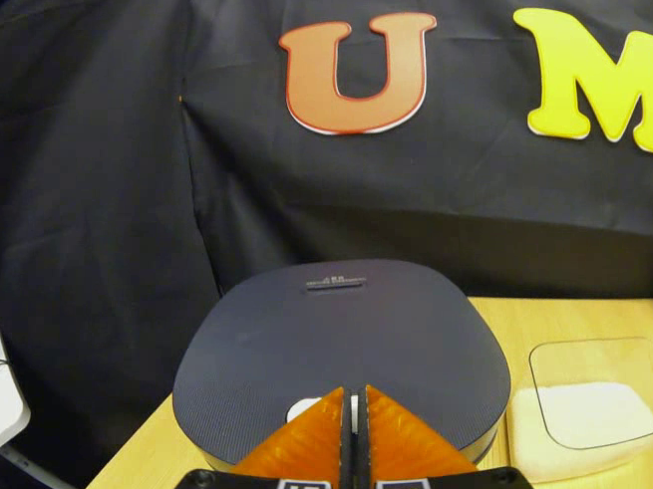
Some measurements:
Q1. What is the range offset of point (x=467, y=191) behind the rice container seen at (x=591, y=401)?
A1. Around 23.7 centimeters deeper.

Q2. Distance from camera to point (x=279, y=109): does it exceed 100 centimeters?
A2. nope

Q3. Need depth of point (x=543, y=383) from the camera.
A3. Around 28.5 centimeters.

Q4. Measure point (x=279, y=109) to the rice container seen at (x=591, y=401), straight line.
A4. I get 67.3 centimeters.

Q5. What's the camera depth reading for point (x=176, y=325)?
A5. It's roughly 68.6 centimeters from the lens.

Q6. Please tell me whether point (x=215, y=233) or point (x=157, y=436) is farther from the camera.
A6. Point (x=215, y=233).

